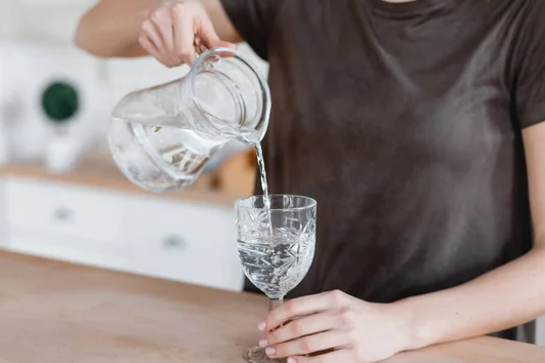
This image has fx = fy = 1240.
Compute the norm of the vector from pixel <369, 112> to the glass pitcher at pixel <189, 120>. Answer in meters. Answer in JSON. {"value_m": 0.27}
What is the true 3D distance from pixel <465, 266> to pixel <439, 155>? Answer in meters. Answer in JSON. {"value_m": 0.14}
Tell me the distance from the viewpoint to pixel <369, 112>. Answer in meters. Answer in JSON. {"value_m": 1.52}
